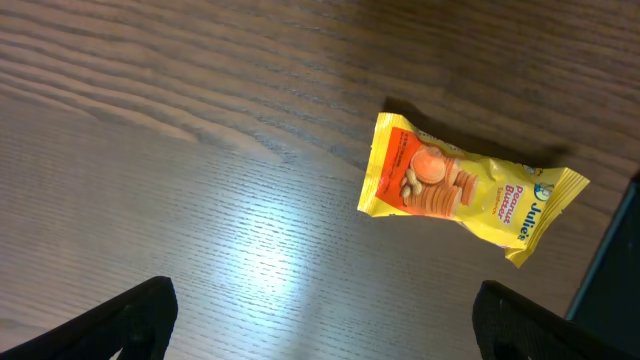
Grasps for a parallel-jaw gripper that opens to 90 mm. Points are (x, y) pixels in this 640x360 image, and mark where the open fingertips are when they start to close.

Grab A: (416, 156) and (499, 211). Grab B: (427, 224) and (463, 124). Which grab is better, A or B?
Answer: B

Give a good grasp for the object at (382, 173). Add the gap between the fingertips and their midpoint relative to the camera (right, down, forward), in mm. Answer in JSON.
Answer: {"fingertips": [[438, 230], [479, 135]], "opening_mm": 66, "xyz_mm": [88, 3, 208]}

